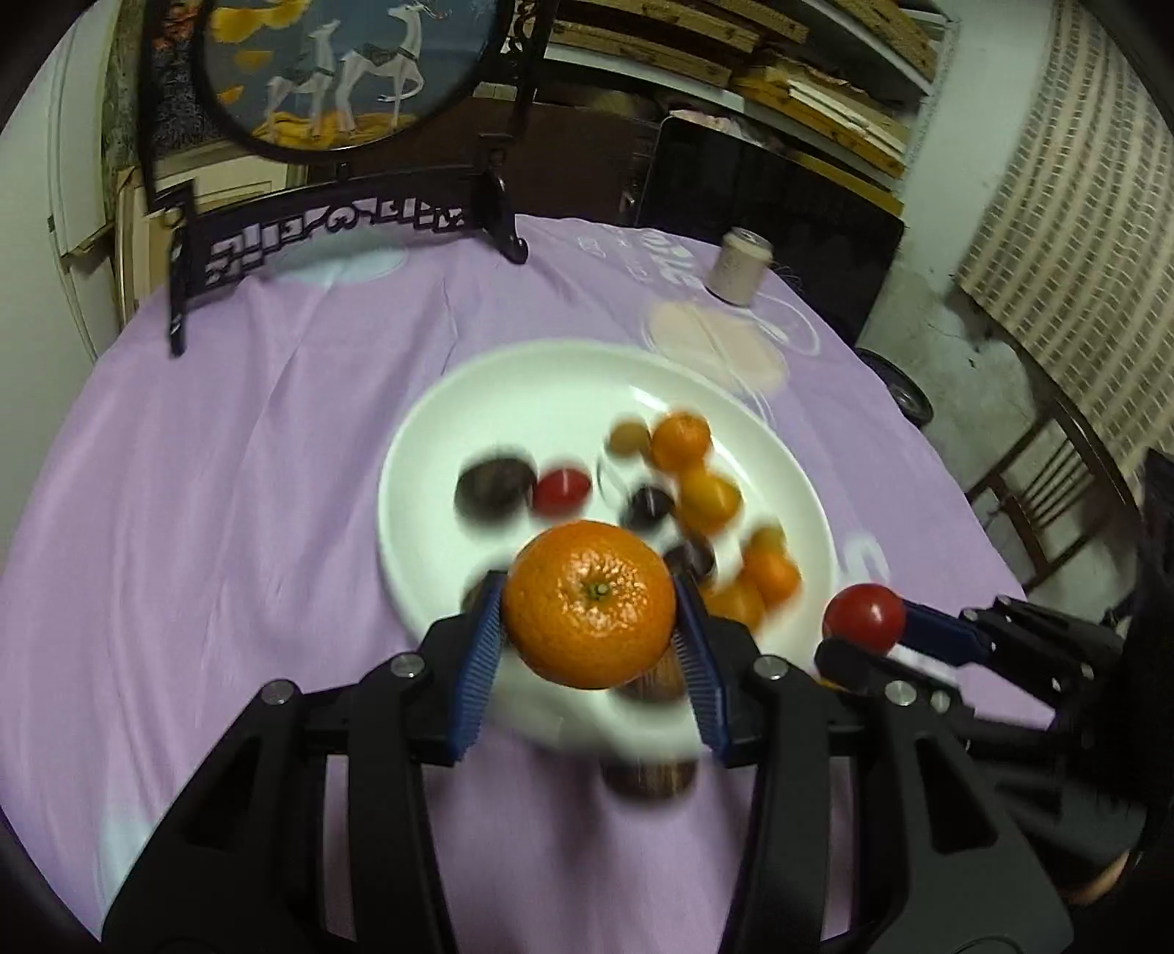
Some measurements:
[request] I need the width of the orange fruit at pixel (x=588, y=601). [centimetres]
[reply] 4.1 centimeters
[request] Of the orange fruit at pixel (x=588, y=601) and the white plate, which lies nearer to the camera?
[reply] the orange fruit
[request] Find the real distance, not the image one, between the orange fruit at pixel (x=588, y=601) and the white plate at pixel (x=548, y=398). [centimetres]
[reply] 21.4 centimeters
